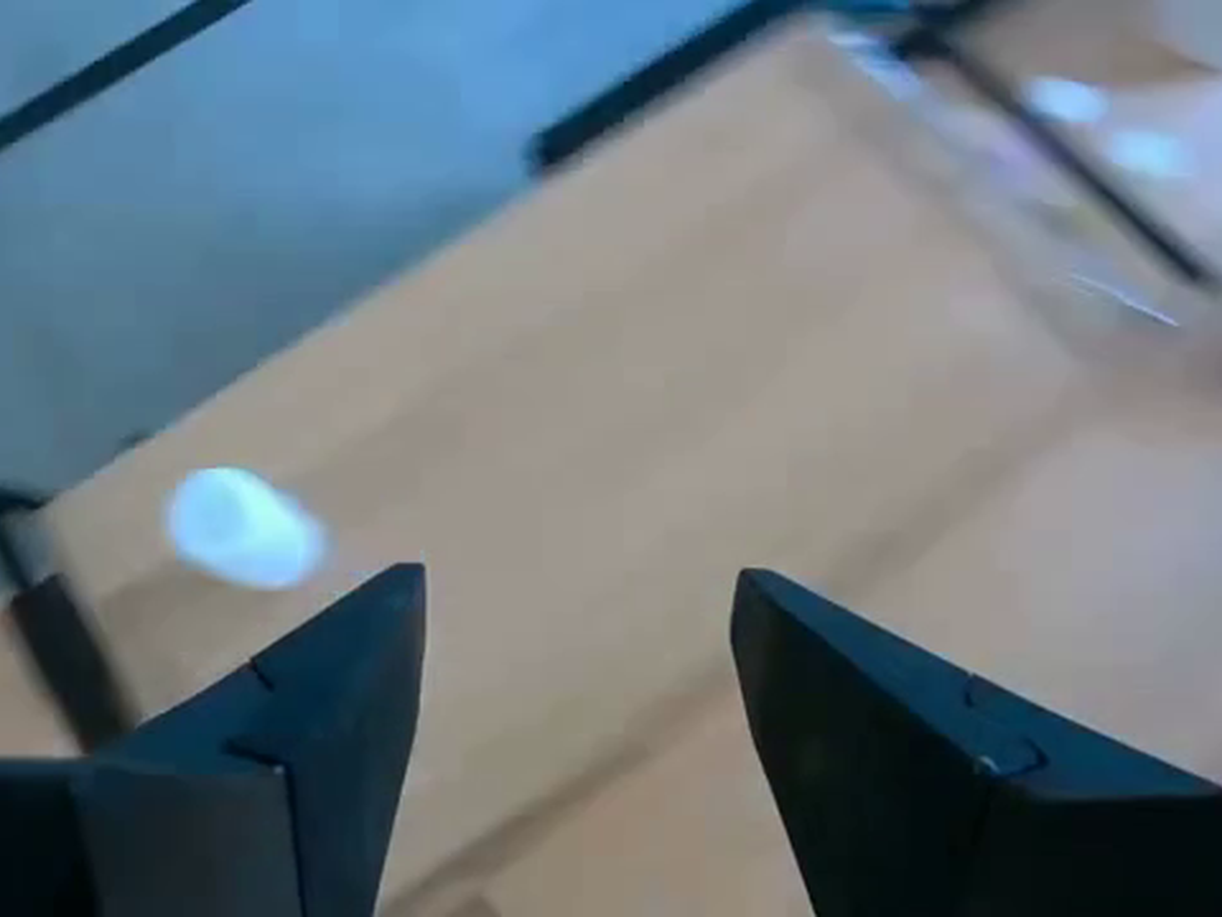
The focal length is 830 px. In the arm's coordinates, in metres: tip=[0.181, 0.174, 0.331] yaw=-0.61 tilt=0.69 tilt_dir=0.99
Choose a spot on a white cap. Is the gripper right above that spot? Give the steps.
White cap: at (243, 533)
Spot straight below the gripper: (553, 703)
Offset right in the image ≈ -0.099 m
Offset up in the image ≈ 0.049 m
Image right, in the arm's axes = (cos(yaw), sin(yaw)) = (cos(-0.61), sin(-0.61)) = (0.820, -0.573)
Image up, in the arm's axes = (-sin(yaw), cos(yaw)) = (0.573, 0.820)
Move = offset right · image right + offset up · image up = -0.099 · (0.820, -0.573) + 0.049 · (0.573, 0.820) = (-0.053, 0.097) m
New position = tip + move = (0.181, 0.174) + (-0.053, 0.097) = (0.128, 0.271) m
Distance to move = √((-0.053)² + 0.097²) = 0.111 m
Lined up (within 0.02 m)? 0.111 ≥ 0.02, so no
